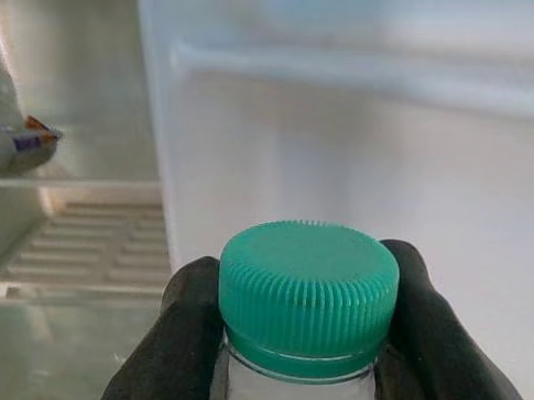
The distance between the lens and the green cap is 0.065 meters.
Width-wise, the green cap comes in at 0.029 meters.
